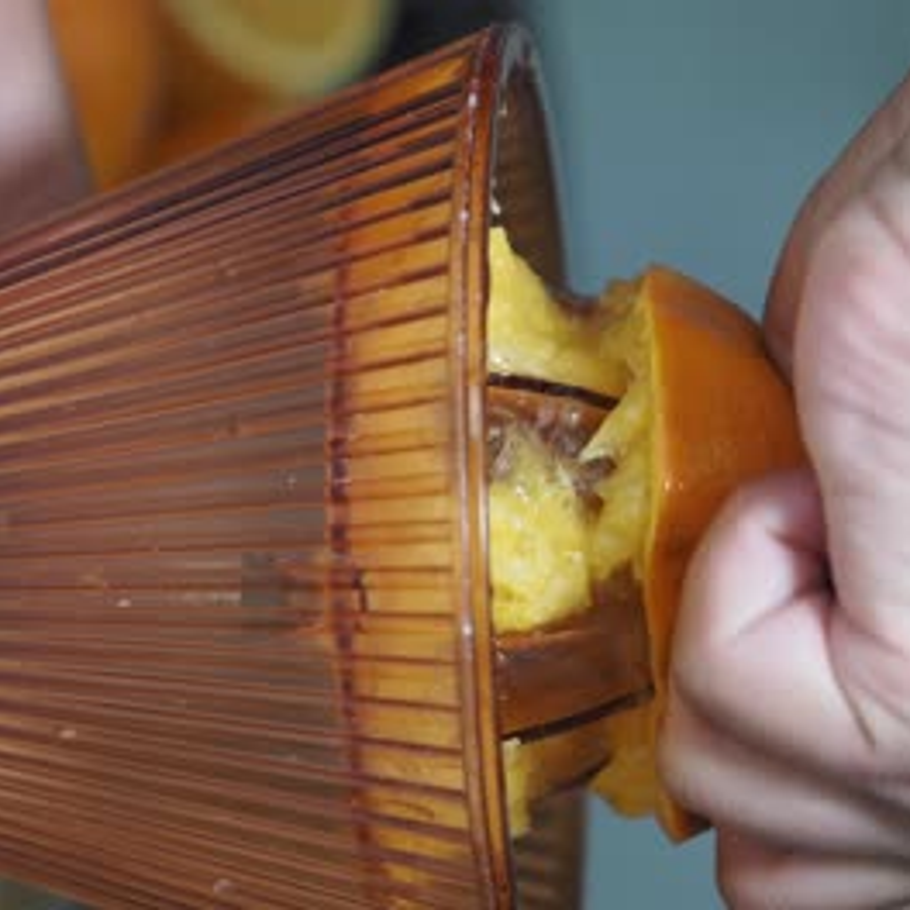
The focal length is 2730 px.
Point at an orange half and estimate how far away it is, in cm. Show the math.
Pixel: (691, 477)
Edge pixels: (642, 808), (711, 291)
Span in pixels = √((711 − 642)² + (808 − 291)²) = 522 px
Physical span ≈ 7.2 cm
Depth = focal length × physical span / span in pixels = 2730 × 7.2 / 522 = 37.7 cm
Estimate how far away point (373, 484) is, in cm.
36.1
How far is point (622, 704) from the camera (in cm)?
39.4
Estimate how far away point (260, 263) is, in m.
0.384
